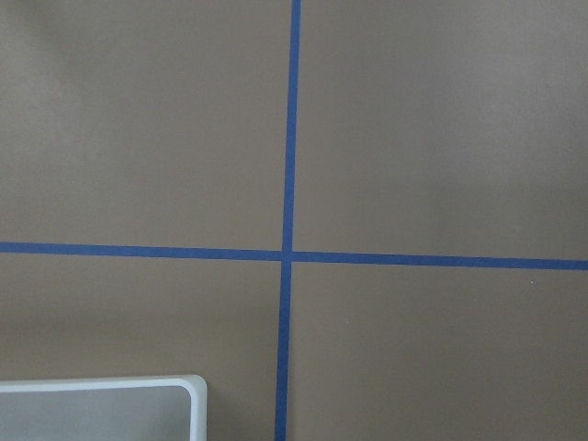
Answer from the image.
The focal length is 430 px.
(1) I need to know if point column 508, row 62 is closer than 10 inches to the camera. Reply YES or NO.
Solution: NO
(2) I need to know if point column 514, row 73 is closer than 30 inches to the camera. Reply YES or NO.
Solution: YES
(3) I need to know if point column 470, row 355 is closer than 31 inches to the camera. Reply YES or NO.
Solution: YES
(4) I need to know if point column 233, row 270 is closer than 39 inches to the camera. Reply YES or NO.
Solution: YES
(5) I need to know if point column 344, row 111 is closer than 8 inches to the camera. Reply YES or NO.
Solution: NO
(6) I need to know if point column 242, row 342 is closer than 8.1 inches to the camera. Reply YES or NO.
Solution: NO
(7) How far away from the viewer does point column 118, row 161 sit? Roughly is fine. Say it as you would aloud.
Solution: Seventeen inches
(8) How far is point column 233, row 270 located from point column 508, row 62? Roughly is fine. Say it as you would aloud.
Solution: Fifteen inches
